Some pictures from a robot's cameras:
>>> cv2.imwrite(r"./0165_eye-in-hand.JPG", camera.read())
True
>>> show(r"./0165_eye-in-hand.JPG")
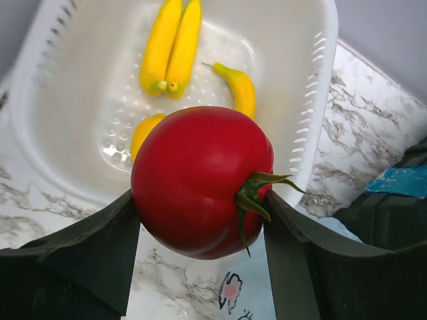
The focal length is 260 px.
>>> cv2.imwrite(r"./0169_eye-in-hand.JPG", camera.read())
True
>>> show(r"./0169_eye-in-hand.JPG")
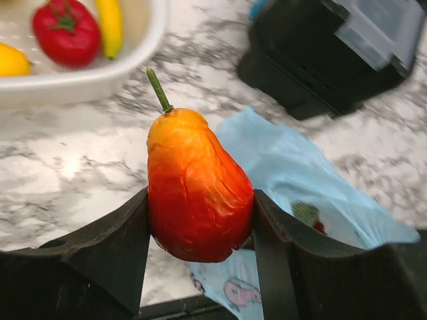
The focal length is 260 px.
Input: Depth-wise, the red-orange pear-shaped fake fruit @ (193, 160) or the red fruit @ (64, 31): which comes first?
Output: The red-orange pear-shaped fake fruit.
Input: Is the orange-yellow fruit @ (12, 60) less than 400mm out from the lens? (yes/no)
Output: Yes.
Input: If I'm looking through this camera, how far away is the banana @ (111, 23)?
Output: 365mm.
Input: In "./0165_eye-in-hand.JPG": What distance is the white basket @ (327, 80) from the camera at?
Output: 302mm.
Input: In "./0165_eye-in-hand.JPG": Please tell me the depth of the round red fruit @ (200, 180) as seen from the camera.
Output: 109mm.
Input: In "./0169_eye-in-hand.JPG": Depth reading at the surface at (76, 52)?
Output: 325mm.
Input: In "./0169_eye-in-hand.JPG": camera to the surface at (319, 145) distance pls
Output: 527mm.
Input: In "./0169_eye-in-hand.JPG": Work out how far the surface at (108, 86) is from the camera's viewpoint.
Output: 339mm.
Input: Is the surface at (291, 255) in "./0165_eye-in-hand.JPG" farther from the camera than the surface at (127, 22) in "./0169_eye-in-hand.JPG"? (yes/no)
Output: No.
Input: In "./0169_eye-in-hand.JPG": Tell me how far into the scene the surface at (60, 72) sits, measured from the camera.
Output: 362mm.
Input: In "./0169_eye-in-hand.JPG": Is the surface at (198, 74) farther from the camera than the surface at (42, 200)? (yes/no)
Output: Yes.
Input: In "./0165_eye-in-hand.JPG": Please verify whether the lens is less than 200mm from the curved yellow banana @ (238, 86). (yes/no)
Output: No.
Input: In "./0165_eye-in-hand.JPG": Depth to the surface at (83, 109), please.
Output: 328mm.
